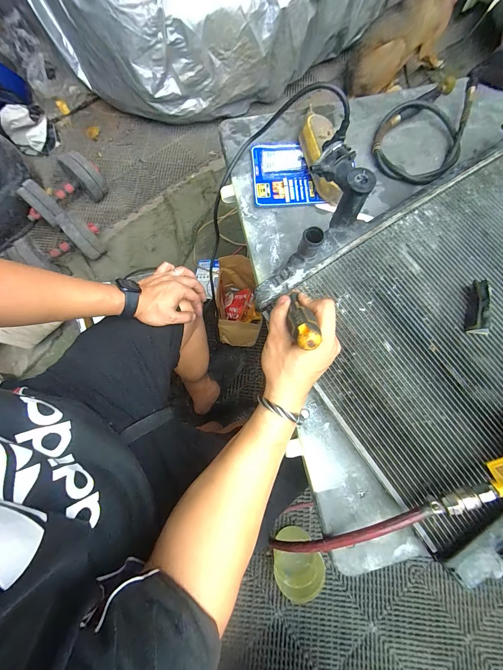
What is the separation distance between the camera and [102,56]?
1088 mm

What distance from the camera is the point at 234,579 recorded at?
0.274 m

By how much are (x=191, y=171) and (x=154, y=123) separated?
0.353 m

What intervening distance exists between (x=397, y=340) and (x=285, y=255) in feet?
0.720

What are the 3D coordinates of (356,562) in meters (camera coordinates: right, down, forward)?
(0.132, 0.286, 0.340)

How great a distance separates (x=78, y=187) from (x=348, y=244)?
128.3cm

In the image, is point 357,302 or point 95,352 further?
point 95,352

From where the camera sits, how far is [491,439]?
34.9 cm

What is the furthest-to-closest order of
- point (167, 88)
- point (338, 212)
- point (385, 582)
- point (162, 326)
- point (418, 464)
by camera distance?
point (167, 88), point (385, 582), point (162, 326), point (338, 212), point (418, 464)

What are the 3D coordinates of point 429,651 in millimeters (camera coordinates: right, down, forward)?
(544, 967, 827)

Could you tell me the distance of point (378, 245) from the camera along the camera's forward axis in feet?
1.369

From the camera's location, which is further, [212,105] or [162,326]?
[212,105]

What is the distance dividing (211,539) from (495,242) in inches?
21.88

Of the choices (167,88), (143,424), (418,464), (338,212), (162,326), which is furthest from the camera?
(167,88)

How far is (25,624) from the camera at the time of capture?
0.165m

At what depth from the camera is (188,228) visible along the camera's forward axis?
122.9cm

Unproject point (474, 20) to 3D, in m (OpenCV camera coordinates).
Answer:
(1.375, -1.942, 1.673)

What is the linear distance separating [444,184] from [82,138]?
1624mm

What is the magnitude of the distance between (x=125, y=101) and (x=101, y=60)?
159 mm

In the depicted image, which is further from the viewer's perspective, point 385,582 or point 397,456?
point 385,582

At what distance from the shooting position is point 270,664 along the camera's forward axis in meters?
0.803

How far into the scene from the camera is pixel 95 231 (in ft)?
3.596

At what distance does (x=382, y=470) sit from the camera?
345 millimetres
